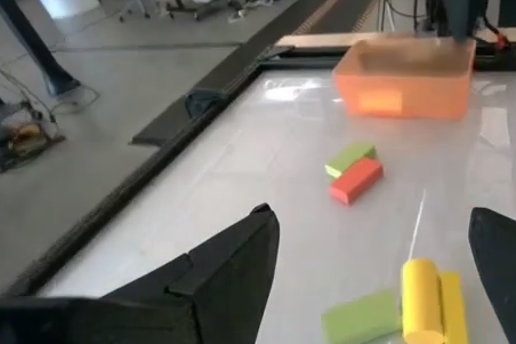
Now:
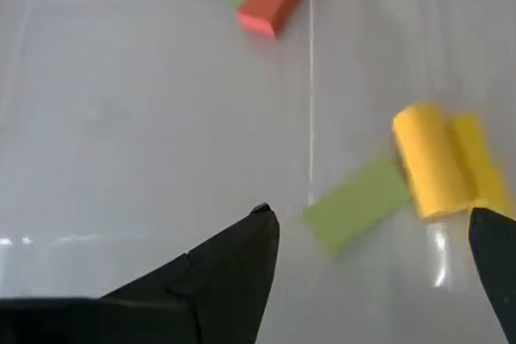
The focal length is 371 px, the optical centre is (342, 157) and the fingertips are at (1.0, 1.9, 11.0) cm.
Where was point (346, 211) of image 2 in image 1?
[352, 320]
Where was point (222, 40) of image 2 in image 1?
[315, 199]
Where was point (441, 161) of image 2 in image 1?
[424, 296]
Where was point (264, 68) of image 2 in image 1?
[335, 220]
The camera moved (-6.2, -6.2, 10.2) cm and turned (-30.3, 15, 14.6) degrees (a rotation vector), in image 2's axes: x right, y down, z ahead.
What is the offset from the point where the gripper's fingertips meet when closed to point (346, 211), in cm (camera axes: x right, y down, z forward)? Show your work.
Match in image 1: (352, 320)
Lens distortion: small
Corrected for the turn = (352, 320) rotated by (30.3, -15, -14.6) degrees = (269, 121)
Parallax in y = 121 − 211 = -90 px
Pixels from centre = 121 − 157 = -36 px
Depth = (focal length × move down − pixels from centre × move ahead) / parallax = (371 × (-6.2) − (-36) × 10.2) / (-90) = (-2300.2 − (-367.2)) / (-90) = -1933 / (-90) = 21.5 cm
Right of the camera = (x − centre x) × depth / focal length = (346 − 342) × 21.5 / 371 = 0.2 cm
Down from the camera = (y − centre y) × depth / focal length = (211 − 157) × 21.5 / 371 = 3.1 cm
From the fingertips = (right, down, depth) − fingertips = (0.2, 3.1, 21.5) − (1.0, 1.9, 11.0) = (-0.8, 1.2, 10.5) cm
Would the fingertips close on that exact spot? no
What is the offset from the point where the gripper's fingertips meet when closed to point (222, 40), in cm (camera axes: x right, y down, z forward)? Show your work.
Match in image 1: (315, 199)
Lens distortion: small, but the point shifts too little to triangulate reliably
Depth by eye ≈ 26.7 cm
Right of the camera = (x − centre x) × depth / focal length = (222 − 342) × 26.7 / 371 = -8.6 cm
Down from the camera = (y − centre y) × depth / focal length = (40 − 157) × 26.7 / 371 = -8.4 cm
From the fingertips = (right, down, depth) − fingertips = (-8.6, -8.4, 26.7) − (1.0, 1.9, 11.0) = (-9.6, -10.3, 15.7) cm
Would the fingertips close on that exact spot? no
